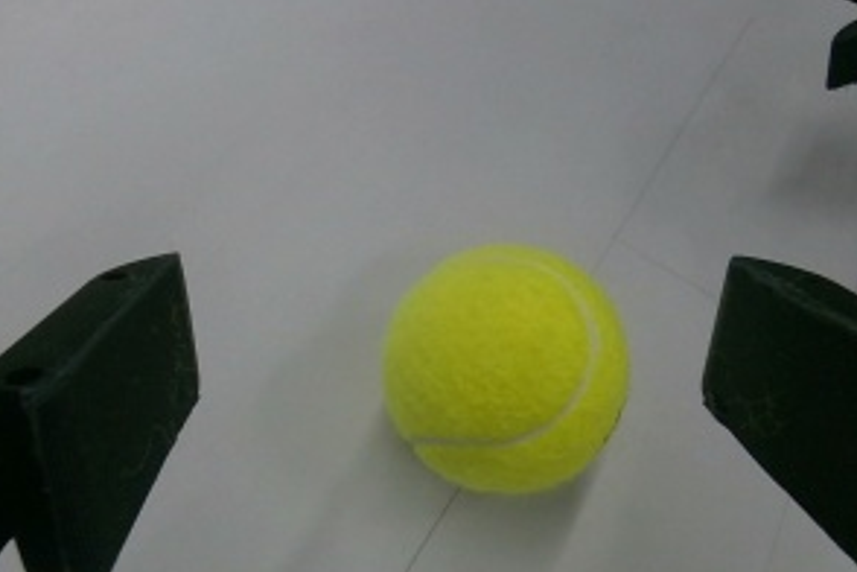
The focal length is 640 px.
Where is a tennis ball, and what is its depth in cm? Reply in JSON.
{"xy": [508, 360], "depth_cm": 14.3}
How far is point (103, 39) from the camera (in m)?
0.260
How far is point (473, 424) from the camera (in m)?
0.146
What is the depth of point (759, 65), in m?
0.318
